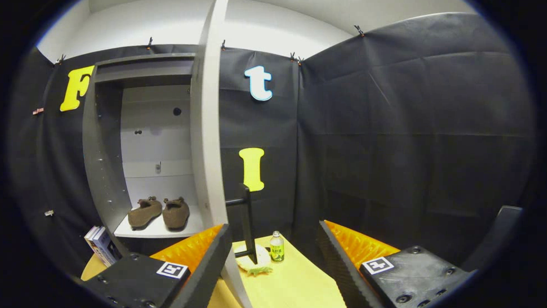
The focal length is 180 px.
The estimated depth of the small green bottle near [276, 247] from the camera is 26 inches.
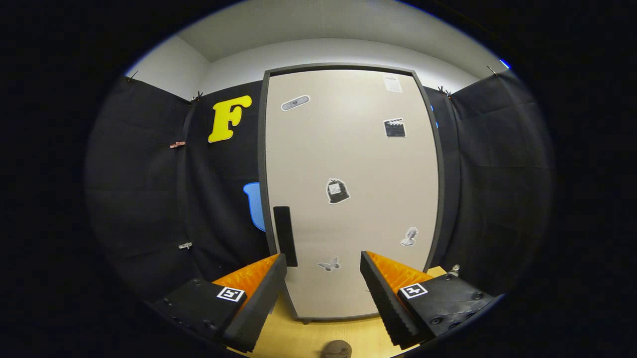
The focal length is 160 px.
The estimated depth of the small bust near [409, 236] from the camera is 12 inches.
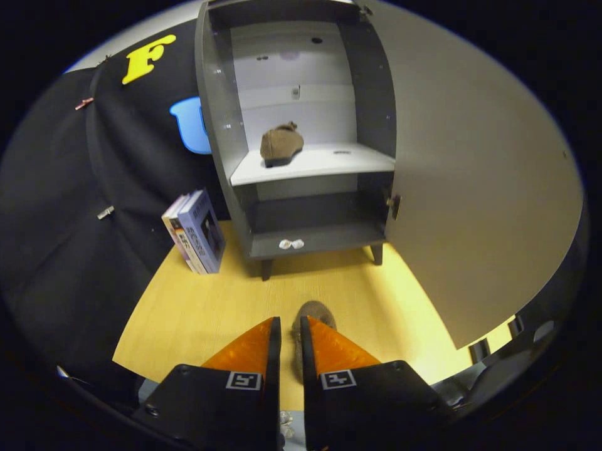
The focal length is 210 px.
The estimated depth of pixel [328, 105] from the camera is 20 inches.
